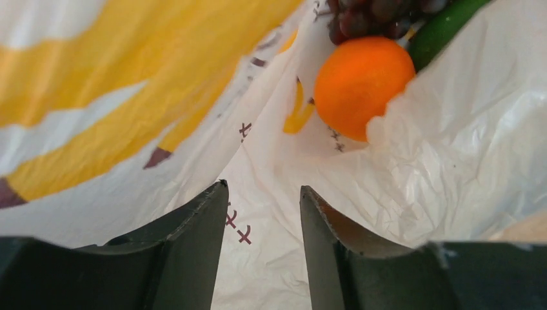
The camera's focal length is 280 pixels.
Which of the two, the orange seen at (361, 84) or the surface at (302, 153), is further from the camera?

surface at (302, 153)

I'm trying to figure out if the surface at (143, 236) or the surface at (86, 239) is closer to the camera. Which?

surface at (143, 236)

Please report the distance between the lens and the surface at (178, 220). Give it in millimetres.

93

Is the surface at (149, 110) located more distant from the camera compared to the surface at (357, 88)? (yes/no)

Yes

what is distance of the surface at (186, 58) to the camera
Give it in millimetres.

242

